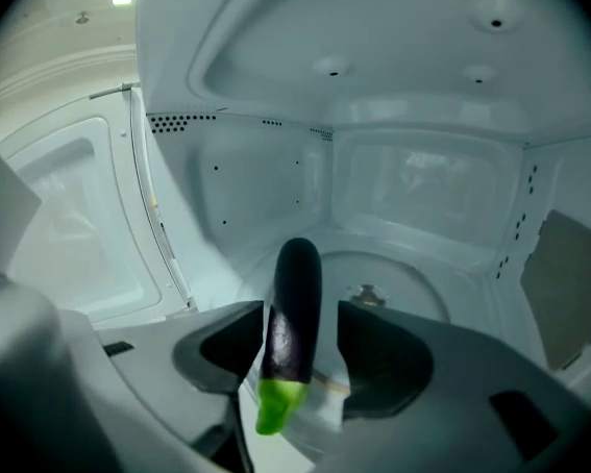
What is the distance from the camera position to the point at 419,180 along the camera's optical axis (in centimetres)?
18.0

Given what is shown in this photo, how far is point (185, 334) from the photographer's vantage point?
0.049m

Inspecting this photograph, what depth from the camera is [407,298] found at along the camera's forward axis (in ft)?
0.442

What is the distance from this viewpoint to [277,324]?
0.308ft

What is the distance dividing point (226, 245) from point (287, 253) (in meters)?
0.096

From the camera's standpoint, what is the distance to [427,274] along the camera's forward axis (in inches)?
6.25

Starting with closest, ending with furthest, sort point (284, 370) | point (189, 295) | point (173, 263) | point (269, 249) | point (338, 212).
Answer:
point (284, 370)
point (173, 263)
point (189, 295)
point (269, 249)
point (338, 212)

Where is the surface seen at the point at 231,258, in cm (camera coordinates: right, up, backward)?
(-7.8, -2.8, -18.7)

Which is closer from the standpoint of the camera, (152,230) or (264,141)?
(152,230)

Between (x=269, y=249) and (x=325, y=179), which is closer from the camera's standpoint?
(x=269, y=249)

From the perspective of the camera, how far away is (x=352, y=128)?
0.662ft

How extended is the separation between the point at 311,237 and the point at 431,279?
179 mm

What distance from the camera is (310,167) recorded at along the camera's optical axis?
24.1 cm

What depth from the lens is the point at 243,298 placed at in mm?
152

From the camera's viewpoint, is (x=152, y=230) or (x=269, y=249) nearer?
(x=152, y=230)

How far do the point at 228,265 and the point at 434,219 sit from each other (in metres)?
0.288

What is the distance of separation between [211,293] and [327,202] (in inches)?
9.26

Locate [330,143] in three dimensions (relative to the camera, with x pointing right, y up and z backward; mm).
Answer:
(60, 157, -236)

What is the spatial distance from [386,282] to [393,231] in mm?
112

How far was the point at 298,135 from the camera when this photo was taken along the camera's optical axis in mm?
198

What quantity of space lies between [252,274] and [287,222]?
98 millimetres

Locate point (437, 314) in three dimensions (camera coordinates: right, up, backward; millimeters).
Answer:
(134, -77, -112)

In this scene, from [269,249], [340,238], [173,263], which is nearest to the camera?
[173,263]
